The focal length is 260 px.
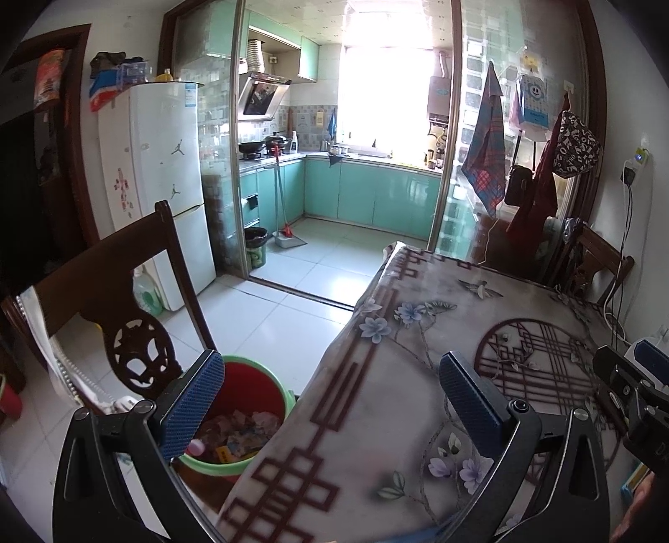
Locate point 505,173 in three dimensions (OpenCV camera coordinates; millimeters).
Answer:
(779, -446, 879)

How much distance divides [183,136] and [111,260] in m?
1.235

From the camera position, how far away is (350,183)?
2.622 metres

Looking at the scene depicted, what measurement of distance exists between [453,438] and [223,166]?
1781mm

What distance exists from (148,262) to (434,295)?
5.214 ft

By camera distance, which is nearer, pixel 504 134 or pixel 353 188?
pixel 504 134

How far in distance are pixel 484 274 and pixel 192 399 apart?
0.760 m

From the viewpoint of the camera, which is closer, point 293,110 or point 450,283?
point 450,283

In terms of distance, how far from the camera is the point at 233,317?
152.1 cm

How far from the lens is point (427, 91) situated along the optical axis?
217.8cm

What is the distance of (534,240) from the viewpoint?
92.5cm

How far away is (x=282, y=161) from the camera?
7.416 ft

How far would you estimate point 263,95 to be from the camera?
2080mm

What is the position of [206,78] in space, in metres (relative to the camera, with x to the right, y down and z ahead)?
(-0.828, -1.321, 1.201)

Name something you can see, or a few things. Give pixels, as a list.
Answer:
- bucket (289, 401)

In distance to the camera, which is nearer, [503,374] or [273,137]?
[503,374]

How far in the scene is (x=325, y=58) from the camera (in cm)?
238.4

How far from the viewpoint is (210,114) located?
4.356ft
